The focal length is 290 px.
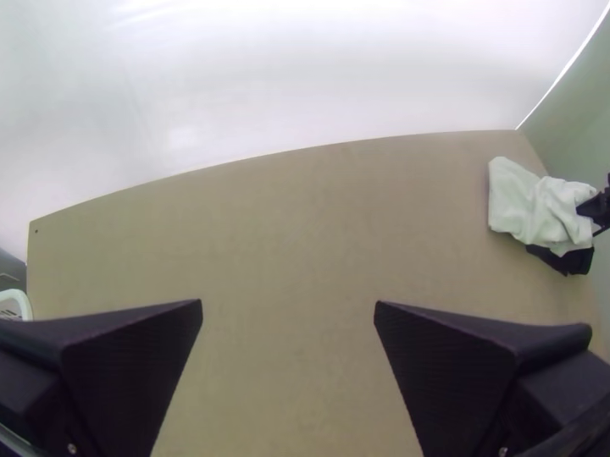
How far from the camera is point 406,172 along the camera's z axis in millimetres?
506

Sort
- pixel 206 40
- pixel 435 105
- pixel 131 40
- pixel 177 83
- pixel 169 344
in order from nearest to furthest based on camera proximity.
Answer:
pixel 169 344 → pixel 131 40 → pixel 206 40 → pixel 177 83 → pixel 435 105

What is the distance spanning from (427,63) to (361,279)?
473 mm

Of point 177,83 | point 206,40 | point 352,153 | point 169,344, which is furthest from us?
point 352,153

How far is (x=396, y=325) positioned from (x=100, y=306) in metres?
0.418

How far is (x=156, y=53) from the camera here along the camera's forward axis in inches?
13.36

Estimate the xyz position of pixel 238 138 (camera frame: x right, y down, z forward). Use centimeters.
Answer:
(-13.6, -18.8, 57.5)

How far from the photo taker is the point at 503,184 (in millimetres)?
482

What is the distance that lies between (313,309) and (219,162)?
15.70 inches

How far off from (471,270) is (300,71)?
1.501 ft

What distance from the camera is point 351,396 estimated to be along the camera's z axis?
0.343m

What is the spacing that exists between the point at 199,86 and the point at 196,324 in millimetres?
451

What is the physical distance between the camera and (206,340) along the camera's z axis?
1.143 feet

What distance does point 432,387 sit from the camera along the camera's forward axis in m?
0.068

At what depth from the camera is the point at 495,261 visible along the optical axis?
460mm

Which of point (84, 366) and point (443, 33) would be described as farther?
point (443, 33)

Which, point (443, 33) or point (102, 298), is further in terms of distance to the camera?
point (443, 33)

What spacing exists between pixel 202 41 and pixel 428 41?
42.0 cm

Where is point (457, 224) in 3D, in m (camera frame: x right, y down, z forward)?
(0.274, -0.008, 0.477)

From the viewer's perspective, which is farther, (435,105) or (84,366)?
(435,105)

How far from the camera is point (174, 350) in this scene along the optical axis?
8.1cm

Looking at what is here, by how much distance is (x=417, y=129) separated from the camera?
712 millimetres

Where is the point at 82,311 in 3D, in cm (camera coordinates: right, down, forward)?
(-32.9, 12.3, 33.0)
